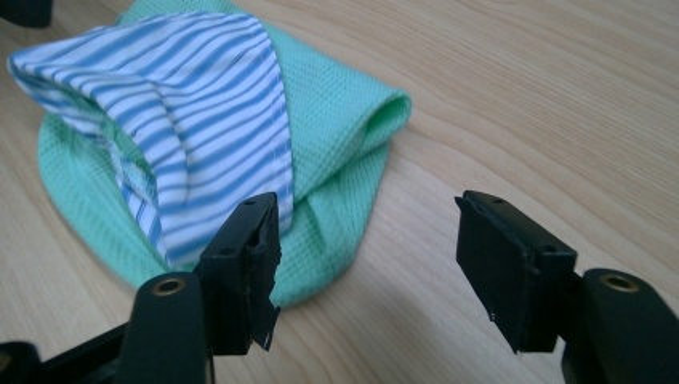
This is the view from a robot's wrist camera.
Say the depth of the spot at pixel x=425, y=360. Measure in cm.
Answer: Roughly 11.9 centimeters
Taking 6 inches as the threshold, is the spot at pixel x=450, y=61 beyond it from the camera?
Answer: Yes
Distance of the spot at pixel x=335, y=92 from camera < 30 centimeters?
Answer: Yes
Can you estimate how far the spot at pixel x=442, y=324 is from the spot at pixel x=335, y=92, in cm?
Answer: Roughly 10.0 centimeters
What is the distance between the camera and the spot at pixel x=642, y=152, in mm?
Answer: Roughly 161 millimeters
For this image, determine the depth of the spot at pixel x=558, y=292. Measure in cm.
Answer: Roughly 6.9 centimeters
